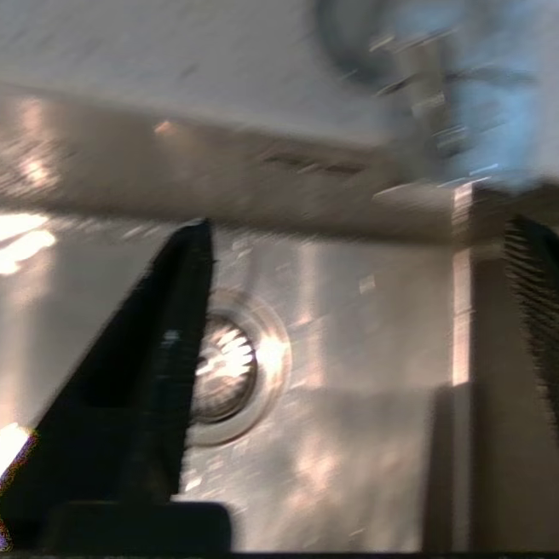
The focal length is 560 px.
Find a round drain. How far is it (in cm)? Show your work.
Location: (229, 357)
Edge pixels: (218, 421), (235, 323)
Apparent size = √((235 − 218)² + (421 − 323)²) = 99 px
True size ≈ 7.5 cm
Distance from the camera = focal length × true size ÷ apparent size = 560 × 7.5 ÷ 99 = 42.4 cm
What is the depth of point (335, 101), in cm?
21.4
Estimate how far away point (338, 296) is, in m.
0.47
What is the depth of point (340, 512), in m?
0.46
